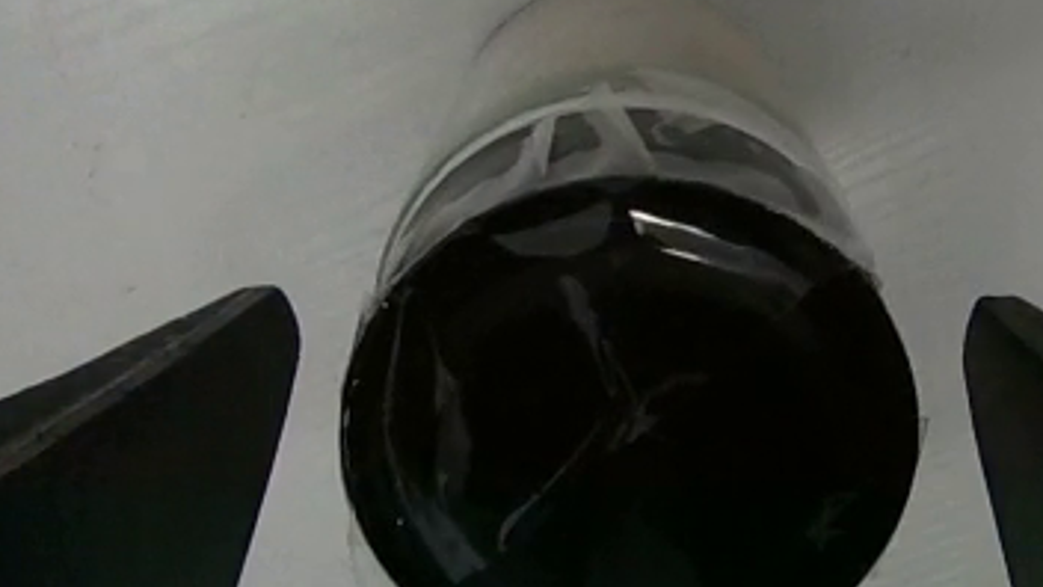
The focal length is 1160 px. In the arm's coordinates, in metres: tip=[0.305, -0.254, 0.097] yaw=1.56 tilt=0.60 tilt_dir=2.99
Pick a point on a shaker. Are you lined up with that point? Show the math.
Shaker: pixel (626, 404)
Going straight down, the gripper lands at: (629, 316)
Gap right in the picture ≈ -0.002 m
Gap up in the picture ≈ 0.008 m (measured in the arm's xy plane; from this camera angle, the point appears below the landing spot)
Picture right, in the arm's axes = (cos(yaw), sin(yaw)) = (cos(1.56), sin(1.56)) = (0.011, 1.000)
Picture up, in the arm's axes = (-sin(yaw), cos(yaw)) = (-1.000, 0.011)
Move = gap right × picture right + gap up × picture up = -0.002 × (0.011, 1.000) + 0.008 × (-1.000, 0.011) = (-0.008, -0.002) m
New position = tip + move = (0.305, -0.254) + (-0.008, -0.002) = (0.297, -0.256) m
Distance to move = √((-0.008)² + (-0.002)²) = 0.008 m
Lined up (within 0.02 m)? 0.008 < 0.02, so yes
